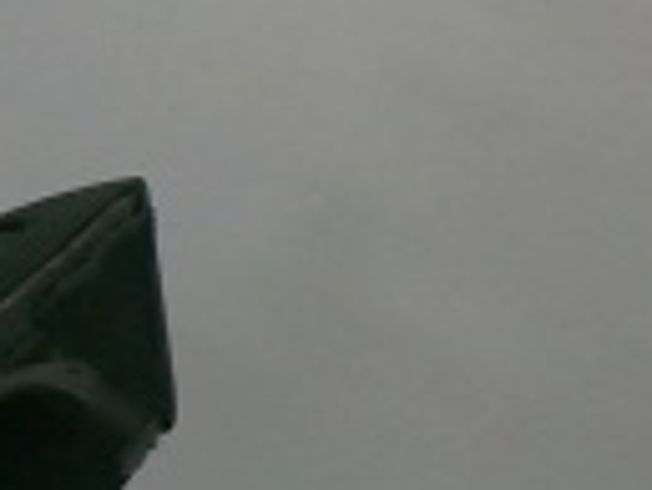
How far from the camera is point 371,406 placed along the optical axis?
0.153m

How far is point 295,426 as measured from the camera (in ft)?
0.513

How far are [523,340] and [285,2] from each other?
0.255ft

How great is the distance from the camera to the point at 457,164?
16.8cm

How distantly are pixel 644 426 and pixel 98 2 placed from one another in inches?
4.87

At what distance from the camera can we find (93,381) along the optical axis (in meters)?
0.085

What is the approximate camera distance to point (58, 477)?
0.082 metres

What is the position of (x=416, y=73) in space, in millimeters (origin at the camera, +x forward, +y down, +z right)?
(179, -28, 15)

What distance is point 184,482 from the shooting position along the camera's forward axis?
0.157 metres

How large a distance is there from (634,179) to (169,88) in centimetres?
7.9

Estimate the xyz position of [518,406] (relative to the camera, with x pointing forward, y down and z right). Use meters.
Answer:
(0.147, 0.022, 0.026)

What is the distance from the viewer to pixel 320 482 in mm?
151

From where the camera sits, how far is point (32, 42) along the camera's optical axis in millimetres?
206

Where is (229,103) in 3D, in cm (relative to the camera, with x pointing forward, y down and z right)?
(18.6, -2.3, -1.5)

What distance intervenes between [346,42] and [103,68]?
0.137 ft

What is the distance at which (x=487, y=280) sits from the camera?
0.514ft

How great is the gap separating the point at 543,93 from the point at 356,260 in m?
0.039

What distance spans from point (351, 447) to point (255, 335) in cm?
2.2
